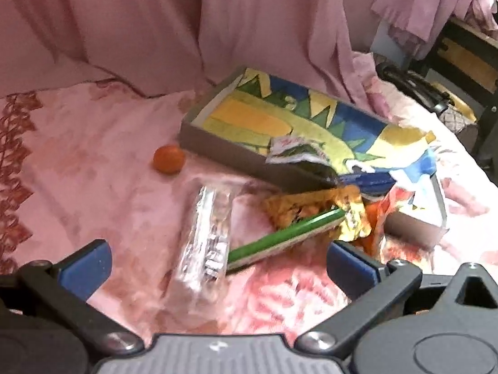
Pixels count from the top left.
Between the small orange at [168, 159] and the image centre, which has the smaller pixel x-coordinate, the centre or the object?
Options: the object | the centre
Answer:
the object
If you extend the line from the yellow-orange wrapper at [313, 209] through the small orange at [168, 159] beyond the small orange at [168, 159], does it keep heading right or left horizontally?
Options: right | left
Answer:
left
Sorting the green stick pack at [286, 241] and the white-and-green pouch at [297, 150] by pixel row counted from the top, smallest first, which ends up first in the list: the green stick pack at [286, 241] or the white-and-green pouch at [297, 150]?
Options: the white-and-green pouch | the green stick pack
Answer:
the white-and-green pouch
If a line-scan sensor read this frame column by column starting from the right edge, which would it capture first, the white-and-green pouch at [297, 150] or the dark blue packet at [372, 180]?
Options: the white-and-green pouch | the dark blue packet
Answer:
the dark blue packet
